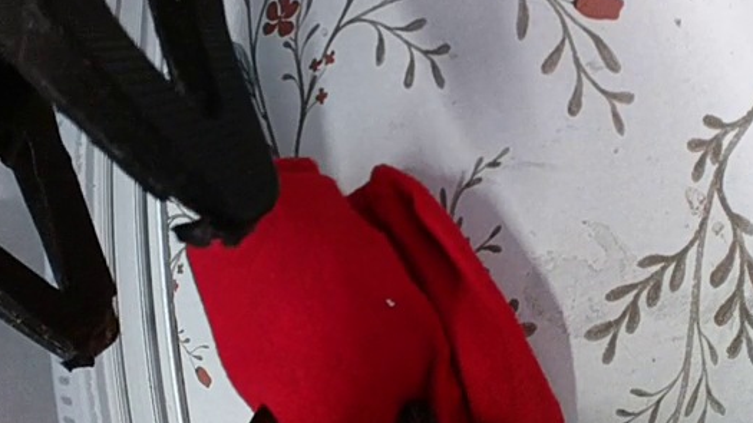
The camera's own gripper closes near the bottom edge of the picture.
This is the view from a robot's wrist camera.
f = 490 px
claw alignment to the red fabric seen at (356, 307): right by 0.2 cm and up by 3.2 cm
